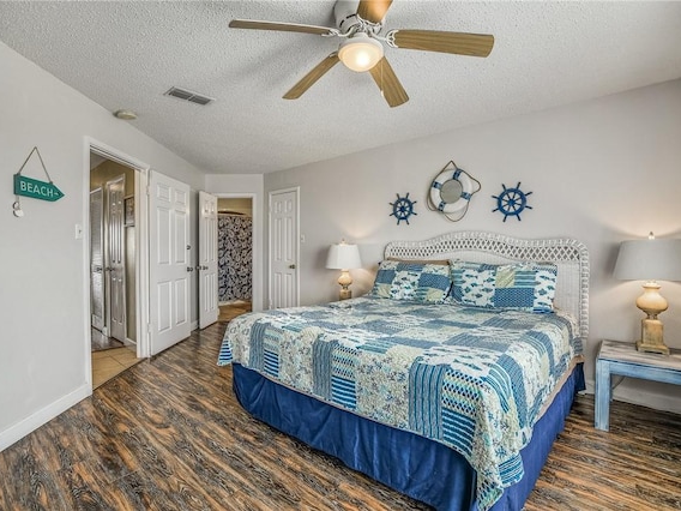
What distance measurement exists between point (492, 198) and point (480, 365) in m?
2.27

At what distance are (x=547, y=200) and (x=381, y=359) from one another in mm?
2312

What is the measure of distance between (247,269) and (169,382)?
4.87 meters

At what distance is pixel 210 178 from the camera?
551 cm

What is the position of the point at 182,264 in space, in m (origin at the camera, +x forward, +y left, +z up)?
(4.45, 2.00, -0.12)

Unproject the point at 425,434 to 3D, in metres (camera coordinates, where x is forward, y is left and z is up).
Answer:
(1.47, -0.36, -0.77)

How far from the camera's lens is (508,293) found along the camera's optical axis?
8.80 ft

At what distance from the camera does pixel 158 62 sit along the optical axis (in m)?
2.31

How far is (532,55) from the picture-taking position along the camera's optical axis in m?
2.17

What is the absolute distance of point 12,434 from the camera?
7.00ft

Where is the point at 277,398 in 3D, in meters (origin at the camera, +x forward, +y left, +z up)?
(2.22, 0.40, -0.92)

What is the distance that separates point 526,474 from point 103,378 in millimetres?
3364

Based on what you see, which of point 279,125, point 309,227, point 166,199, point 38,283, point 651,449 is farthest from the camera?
point 309,227

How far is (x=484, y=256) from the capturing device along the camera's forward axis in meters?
3.26

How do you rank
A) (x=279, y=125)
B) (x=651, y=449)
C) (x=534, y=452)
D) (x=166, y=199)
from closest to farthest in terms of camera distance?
(x=534, y=452) → (x=651, y=449) → (x=279, y=125) → (x=166, y=199)

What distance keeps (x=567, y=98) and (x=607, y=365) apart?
207 cm

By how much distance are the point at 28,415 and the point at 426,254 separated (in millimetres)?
3391

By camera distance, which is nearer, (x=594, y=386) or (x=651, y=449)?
(x=651, y=449)

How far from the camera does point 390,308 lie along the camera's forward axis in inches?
111

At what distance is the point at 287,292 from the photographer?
17.1ft

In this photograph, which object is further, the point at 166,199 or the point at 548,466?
the point at 166,199

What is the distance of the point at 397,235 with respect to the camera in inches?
157
